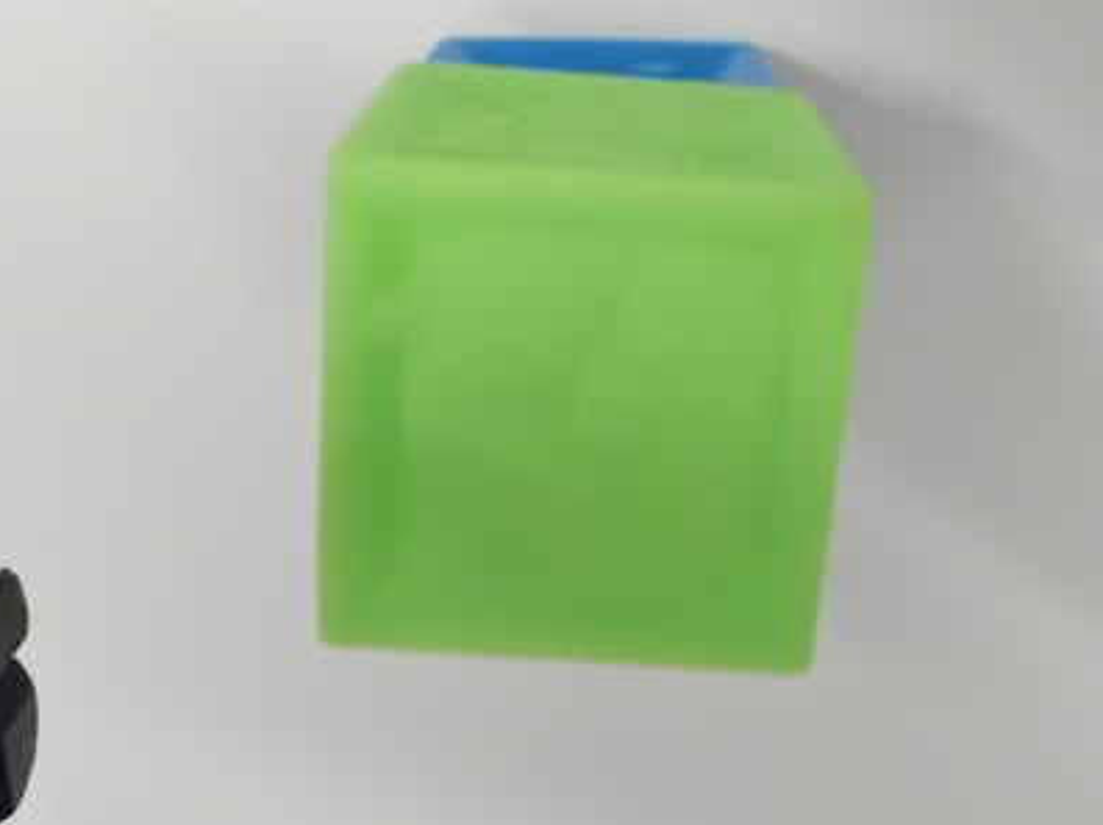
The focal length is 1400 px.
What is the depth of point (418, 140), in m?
0.145
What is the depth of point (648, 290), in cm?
14.0
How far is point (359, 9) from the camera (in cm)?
23.4
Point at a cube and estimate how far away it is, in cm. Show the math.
Pixel: (590, 318)
Edge pixels: (325, 341), (849, 373)
Apparent size = √((849 - 325)² + (373 - 341)²) = 525 px
Real size ≈ 5.3 cm
Distance from the camera = focal length × real size / apparent size = 1400 × 5.3 / 525 = 14.1 cm
